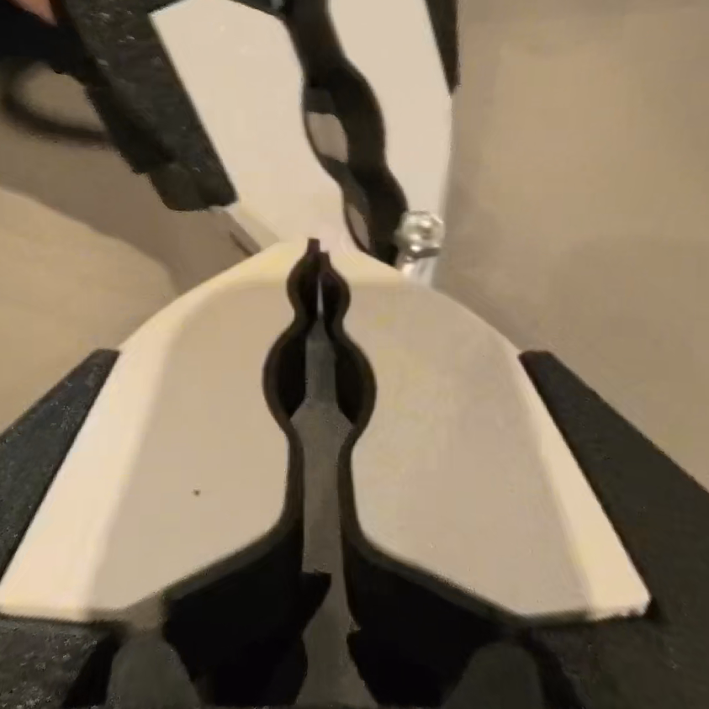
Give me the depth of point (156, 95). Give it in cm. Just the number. 12.9
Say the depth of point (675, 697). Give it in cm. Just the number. 6.0
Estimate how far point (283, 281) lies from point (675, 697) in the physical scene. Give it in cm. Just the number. 7.5
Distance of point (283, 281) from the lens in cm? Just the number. 11.0
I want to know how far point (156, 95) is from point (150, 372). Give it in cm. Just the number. 6.7
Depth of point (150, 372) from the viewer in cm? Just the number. 9.0
